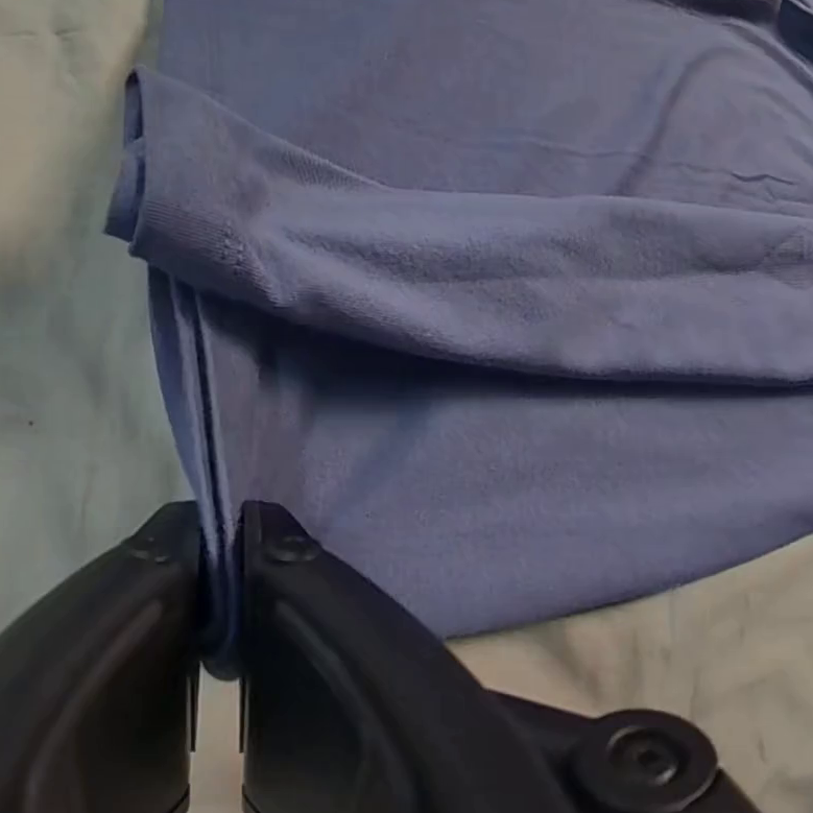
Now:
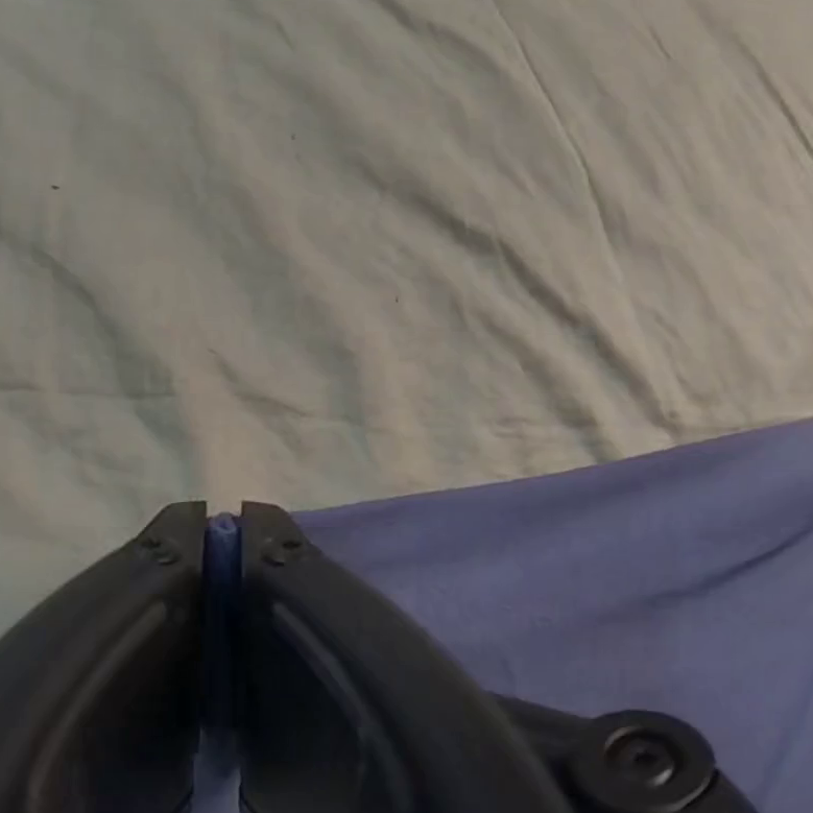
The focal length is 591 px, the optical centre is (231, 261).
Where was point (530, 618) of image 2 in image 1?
[441, 214]
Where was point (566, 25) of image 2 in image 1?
out of view
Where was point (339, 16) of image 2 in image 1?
out of view
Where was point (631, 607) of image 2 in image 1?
[544, 240]
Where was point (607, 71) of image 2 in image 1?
out of view
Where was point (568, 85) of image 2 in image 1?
out of view
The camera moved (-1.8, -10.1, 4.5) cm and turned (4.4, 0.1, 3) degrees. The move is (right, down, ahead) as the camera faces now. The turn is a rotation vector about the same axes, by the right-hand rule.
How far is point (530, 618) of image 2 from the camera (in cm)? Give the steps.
Match in image 1: (441, 214)
Lens distortion: too large to triangulate
Estimated depth ~ 12.8 cm
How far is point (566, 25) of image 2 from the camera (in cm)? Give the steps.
Match in image 1: out of view, so can't triangulate
Estimated depth ~ 27.2 cm
